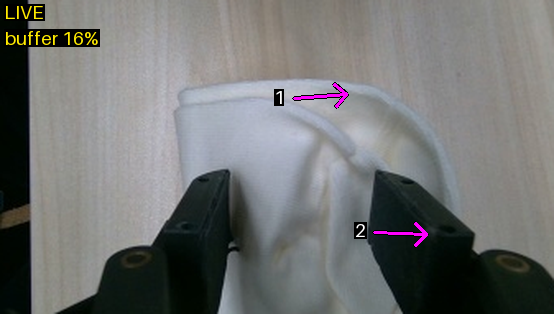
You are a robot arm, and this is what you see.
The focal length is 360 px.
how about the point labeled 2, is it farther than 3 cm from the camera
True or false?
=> true
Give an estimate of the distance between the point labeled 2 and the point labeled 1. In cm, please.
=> 4.8
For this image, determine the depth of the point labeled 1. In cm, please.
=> 10.1
